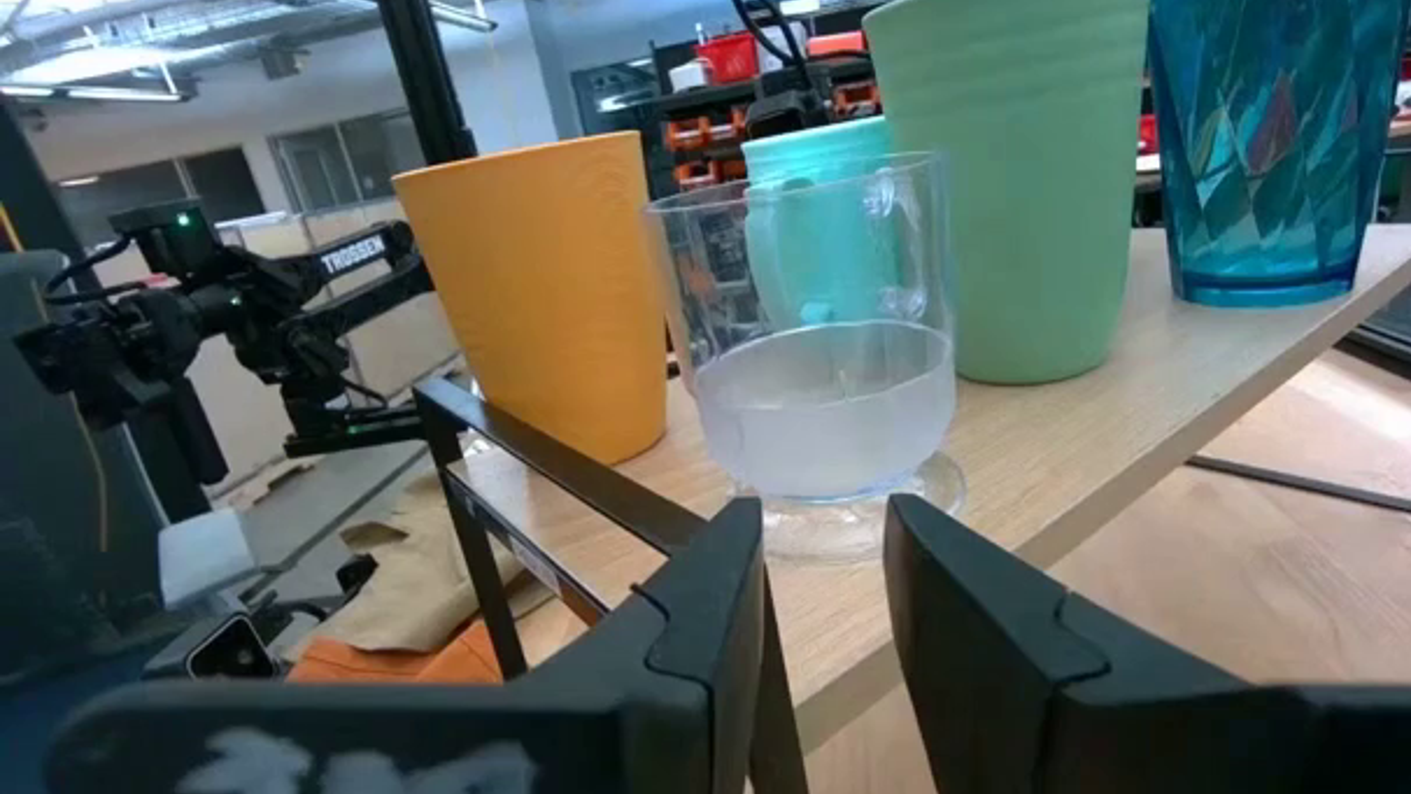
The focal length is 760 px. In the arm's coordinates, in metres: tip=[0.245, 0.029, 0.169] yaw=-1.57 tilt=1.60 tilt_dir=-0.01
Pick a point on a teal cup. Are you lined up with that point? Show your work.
Teal cup: pixel (820, 254)
Going straight down, the gripper lands: below the image
Gap right in the image ≈ 0.010 m
Gap up in the image ≈ 0.059 m
Image right, in the arm's axes = (cos(yaw), sin(yaw)) = (cos(-1.57), sin(-1.57)) = (0.001, -1.000)
Image up, in the arm's axes = (-sin(yaw), cos(yaw)) = (1.000, 0.001)
Move = gap right · image right + gap up · image up = 0.010 · (0.001, -1.000) + 0.059 · (1.000, 0.001) = (0.059, -0.010) m
New position = tip + move = (0.245, 0.029) + (0.059, -0.010) = (0.304, 0.019) m
Length of the move = √(0.059² + (-0.010)²) = 0.060 m
Lined up (within 0.02 m)? 0.060 ≥ 0.02, so no
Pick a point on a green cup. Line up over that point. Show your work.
Green cup: pixel (1007, 52)
Going straight down, the gripper lands: below the image
Gap right in the image ≈ 0.076 m
Gap up in the image ≈ 0.133 m
Image right, in the arm's axes = (cos(yaw), sin(yaw)) = (cos(-1.57), sin(-1.57)) = (0.001, -1.000)
Image up, in the arm's axes = (-sin(yaw), cos(yaw)) = (1.000, 0.001)
Move = gap right · image right + gap up · image up = 0.076 · (0.001, -1.000) + 0.133 · (1.000, 0.001) = (0.133, -0.076) m
New position = tip + move = (0.245, 0.029) + (0.133, -0.076) = (0.378, -0.047) m
Length of the move = √(0.133² + (-0.076)²) = 0.153 m
Lined up to begin with (within 0.02 m)? 0.153 ≥ 0.02, so no
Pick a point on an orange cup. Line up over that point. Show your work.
Orange cup: pixel (525, 217)
Going straight down, the gripper lands: below the image
Gap right in the image ≈ -0.067 m
Gap up in the image ≈ 0.125 m
Image right, in the arm's axes = (cos(yaw), sin(yaw)) = (cos(-1.57), sin(-1.57)) = (0.001, -1.000)
Image up, in the arm's axes = (-sin(yaw), cos(yaw)) = (1.000, 0.001)
Move = gap right · image right + gap up · image up = -0.067 · (0.001, -1.000) + 0.125 · (1.000, 0.001) = (0.125, 0.067) m
New position = tip + move = (0.245, 0.029) + (0.125, 0.067) = (0.370, 0.096) m
Length of the move = √(0.125² + 0.067²) = 0.142 m
Lined up to begin with (within 0.02 m)? 0.142 ≥ 0.02, so no
